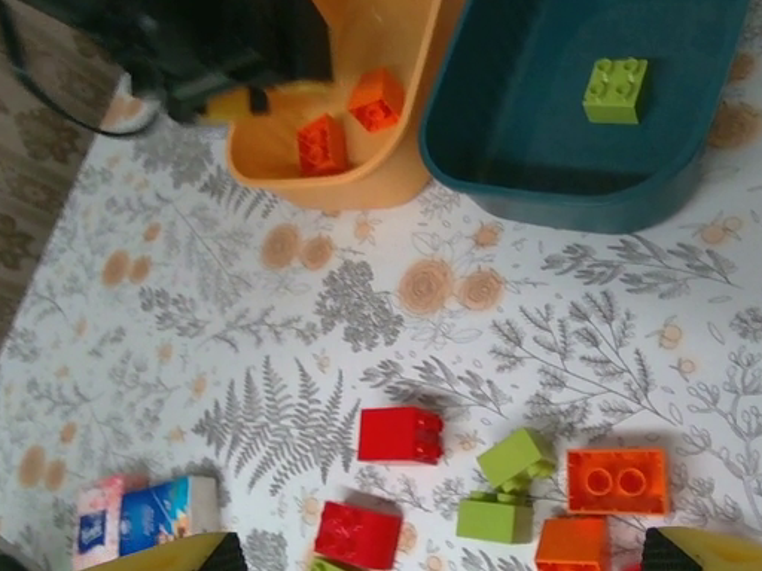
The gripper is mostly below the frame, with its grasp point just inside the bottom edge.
How far should the hand move laterally to line up with the red brick at (x=398, y=436)?
Answer: left by 2.2 cm
Under 50 cm from my fingertips to the lime-green brick at (x=514, y=457)? Answer yes or no.
Answer: yes
sideways move needed to align with the orange brick at (x=616, y=482)?
Answer: right by 8.9 cm
Would the hand remain short of the red brick at (x=398, y=436) following a 50 cm forward move along its axis? Answer yes or no.
Answer: no
would 30 cm of forward travel leave the gripper short of the orange brick at (x=616, y=482)
Answer yes or no.
Answer: no
